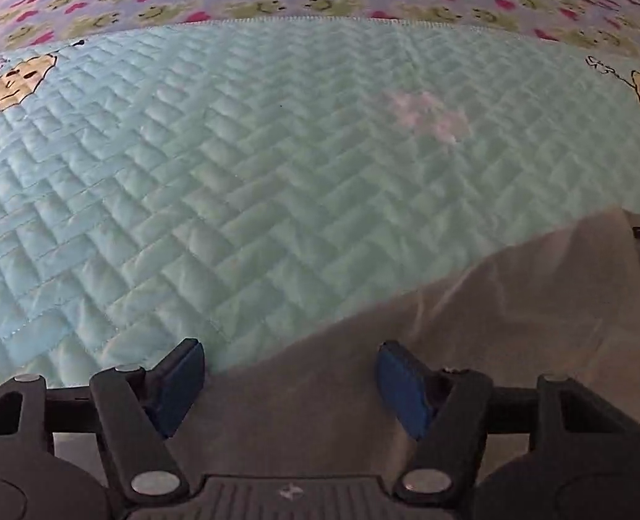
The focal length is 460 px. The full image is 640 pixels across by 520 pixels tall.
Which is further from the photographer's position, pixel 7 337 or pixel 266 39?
pixel 266 39

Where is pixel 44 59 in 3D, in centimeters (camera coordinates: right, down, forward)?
(-24.7, -18.0, 33.2)

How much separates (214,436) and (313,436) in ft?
0.103

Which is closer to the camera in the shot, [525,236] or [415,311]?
[415,311]

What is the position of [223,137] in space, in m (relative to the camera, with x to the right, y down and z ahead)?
(-0.052, -0.067, 0.242)

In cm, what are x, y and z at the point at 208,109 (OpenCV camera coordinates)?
(-6.7, -9.1, 26.2)

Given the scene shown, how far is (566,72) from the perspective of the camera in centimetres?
32.6

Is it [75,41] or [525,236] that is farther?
[75,41]

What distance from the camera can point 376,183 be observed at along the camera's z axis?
0.716 feet

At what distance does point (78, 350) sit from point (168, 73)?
21.9 cm

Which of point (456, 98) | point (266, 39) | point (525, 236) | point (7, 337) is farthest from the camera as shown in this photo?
point (266, 39)

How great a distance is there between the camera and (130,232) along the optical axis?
19.3 cm

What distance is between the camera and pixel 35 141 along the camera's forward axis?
9.55 inches

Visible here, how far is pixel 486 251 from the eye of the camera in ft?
0.627

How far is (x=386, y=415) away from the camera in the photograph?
14.1 cm

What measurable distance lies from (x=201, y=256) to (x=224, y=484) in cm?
13.2

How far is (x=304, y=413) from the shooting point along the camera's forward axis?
141 mm

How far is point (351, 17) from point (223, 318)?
13.63 inches

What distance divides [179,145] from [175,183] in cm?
3.3

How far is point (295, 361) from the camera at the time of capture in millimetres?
154

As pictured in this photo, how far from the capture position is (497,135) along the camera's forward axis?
0.826 feet

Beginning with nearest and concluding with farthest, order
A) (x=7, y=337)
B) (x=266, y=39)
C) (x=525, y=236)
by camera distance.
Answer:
1. (x=7, y=337)
2. (x=525, y=236)
3. (x=266, y=39)

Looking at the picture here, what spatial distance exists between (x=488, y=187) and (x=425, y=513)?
19.0 cm
